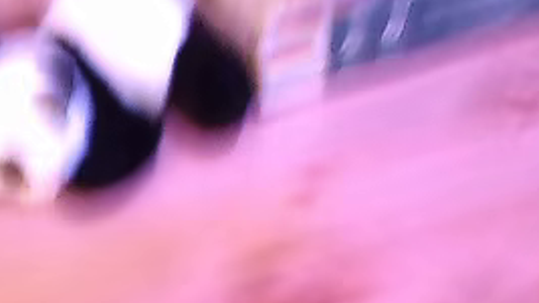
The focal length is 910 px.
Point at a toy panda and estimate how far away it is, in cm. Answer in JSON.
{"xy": [63, 108], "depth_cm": 44.7}
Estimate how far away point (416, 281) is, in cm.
40.6
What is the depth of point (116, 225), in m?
0.443
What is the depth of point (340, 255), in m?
0.420
